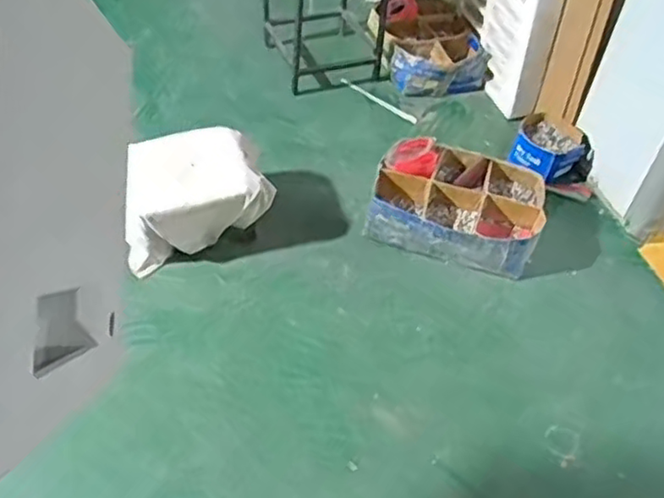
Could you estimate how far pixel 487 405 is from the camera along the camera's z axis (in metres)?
1.246

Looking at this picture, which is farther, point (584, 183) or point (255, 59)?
point (255, 59)

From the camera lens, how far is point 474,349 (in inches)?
52.88

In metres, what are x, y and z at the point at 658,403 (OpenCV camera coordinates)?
(0.619, 0.293, 1.262)

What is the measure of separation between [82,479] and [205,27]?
1.399m

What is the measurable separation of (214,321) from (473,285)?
1.795 feet

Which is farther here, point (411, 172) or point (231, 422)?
point (411, 172)

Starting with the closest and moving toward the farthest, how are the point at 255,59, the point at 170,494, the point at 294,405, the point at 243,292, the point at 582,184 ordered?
the point at 170,494 → the point at 294,405 → the point at 243,292 → the point at 582,184 → the point at 255,59

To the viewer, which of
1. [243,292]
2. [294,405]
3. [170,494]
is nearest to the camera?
[170,494]

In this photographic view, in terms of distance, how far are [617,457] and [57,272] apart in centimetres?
107.8

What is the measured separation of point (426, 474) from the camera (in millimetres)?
1125

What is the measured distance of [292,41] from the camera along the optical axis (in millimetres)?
1810

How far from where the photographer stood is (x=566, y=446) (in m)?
1.198

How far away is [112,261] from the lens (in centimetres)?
132.3

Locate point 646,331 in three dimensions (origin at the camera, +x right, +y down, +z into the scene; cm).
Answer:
(65.2, 17.2, 137.7)

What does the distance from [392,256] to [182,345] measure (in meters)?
0.480

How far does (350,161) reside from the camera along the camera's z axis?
1.664 m

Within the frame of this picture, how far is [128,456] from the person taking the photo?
1.118 meters

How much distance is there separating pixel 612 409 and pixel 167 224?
925 millimetres

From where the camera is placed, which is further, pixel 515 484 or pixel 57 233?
pixel 57 233

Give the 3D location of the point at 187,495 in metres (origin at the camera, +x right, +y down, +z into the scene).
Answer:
(-0.232, 0.396, 1.086)

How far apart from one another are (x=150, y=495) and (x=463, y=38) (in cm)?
140.5

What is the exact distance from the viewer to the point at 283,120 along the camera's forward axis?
1747mm
